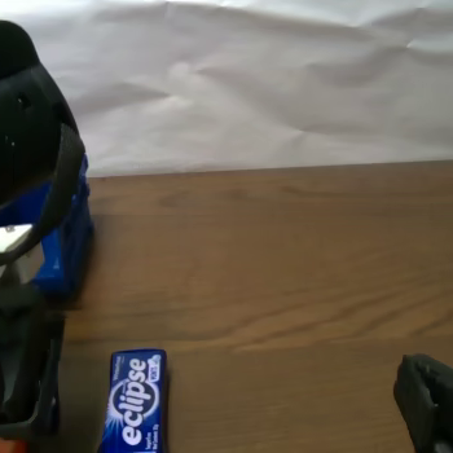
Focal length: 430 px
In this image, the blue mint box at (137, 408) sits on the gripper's left.
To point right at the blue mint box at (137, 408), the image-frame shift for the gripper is down.
